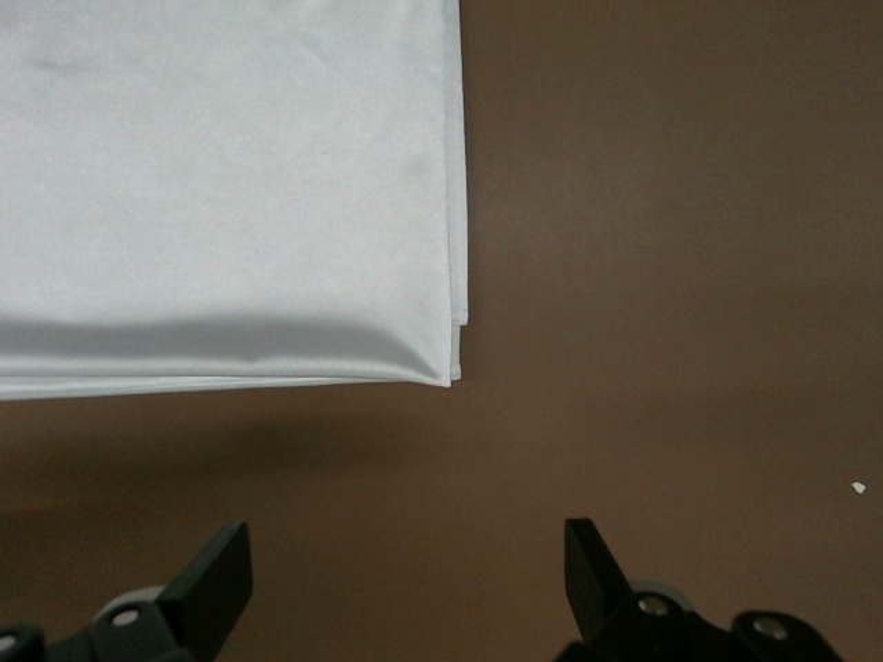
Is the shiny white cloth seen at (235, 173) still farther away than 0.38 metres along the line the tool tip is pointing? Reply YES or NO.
NO
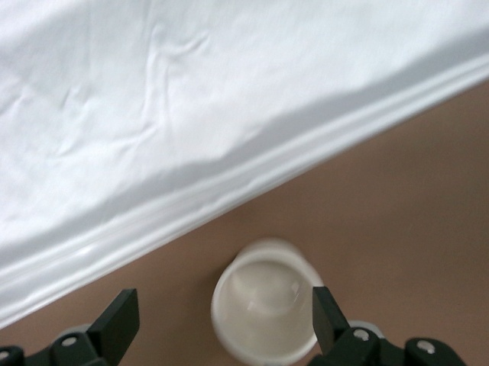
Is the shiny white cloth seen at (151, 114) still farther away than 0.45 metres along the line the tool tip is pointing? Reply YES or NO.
NO
